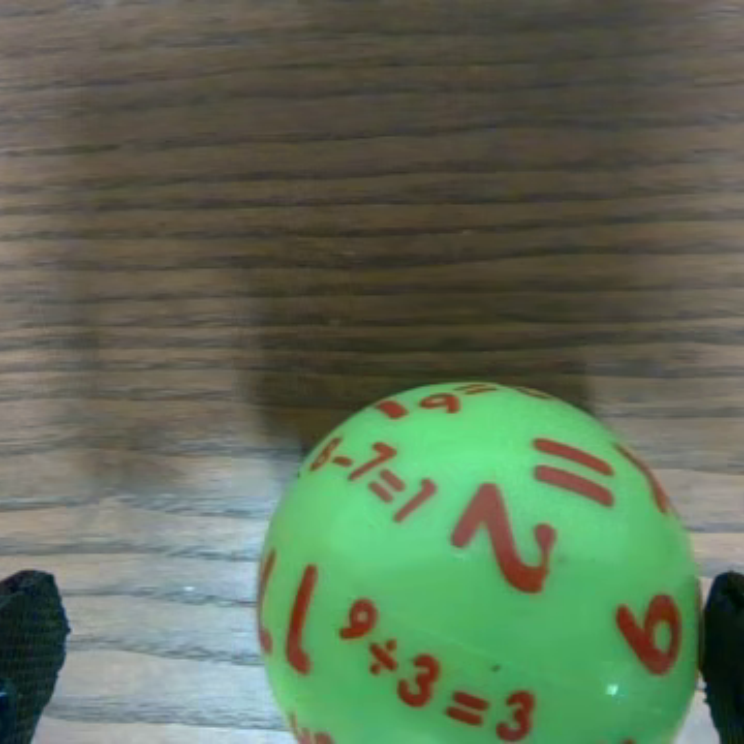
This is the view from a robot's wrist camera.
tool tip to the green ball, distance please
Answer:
0.9 inches.
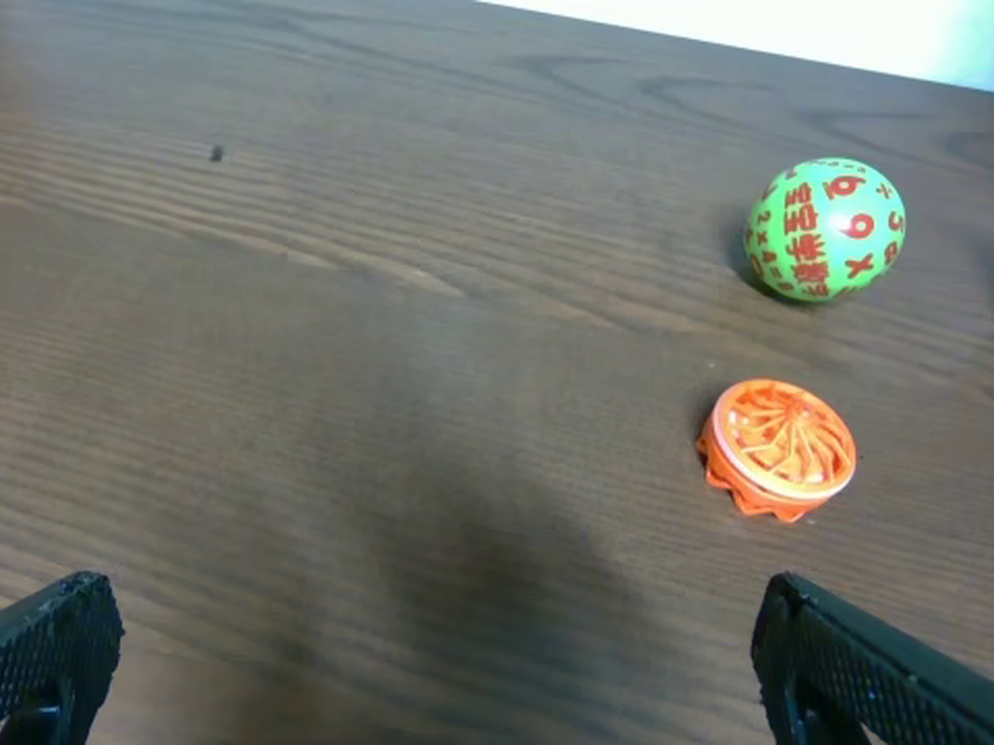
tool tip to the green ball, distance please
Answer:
11.0 inches.
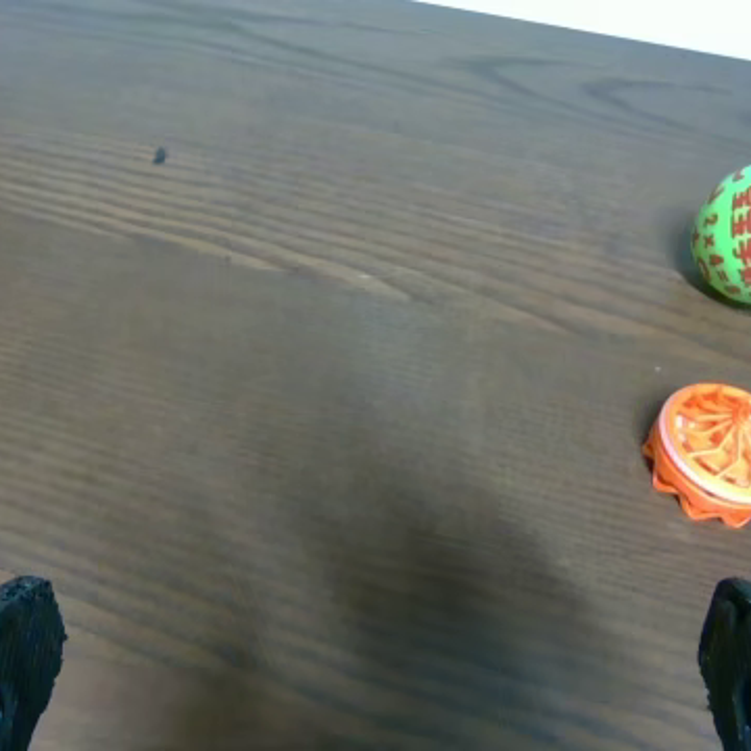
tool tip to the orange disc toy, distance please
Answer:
7.7 inches.
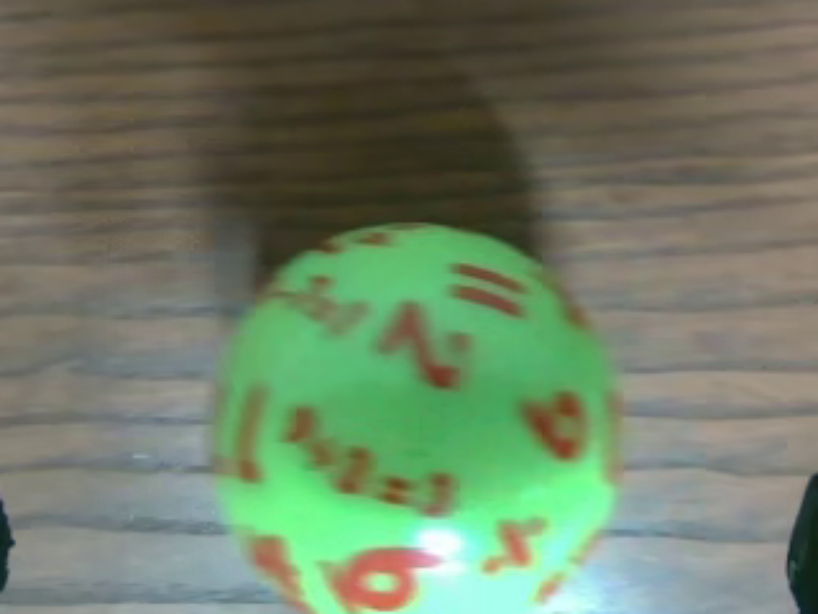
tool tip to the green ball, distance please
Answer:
0.6 inches.
